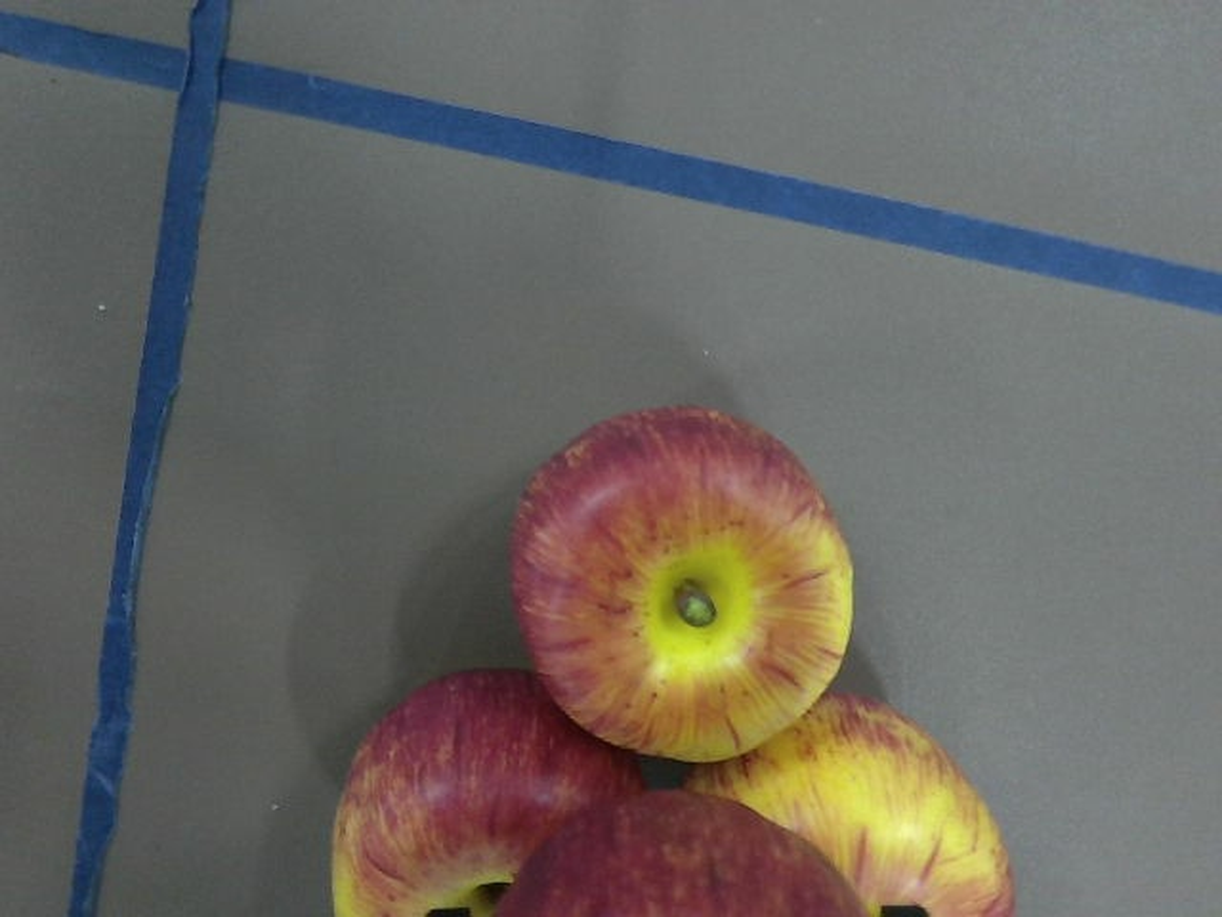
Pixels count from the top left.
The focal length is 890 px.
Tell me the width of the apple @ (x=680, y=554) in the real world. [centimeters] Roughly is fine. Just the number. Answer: 6
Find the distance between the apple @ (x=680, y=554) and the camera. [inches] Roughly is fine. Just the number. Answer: 6
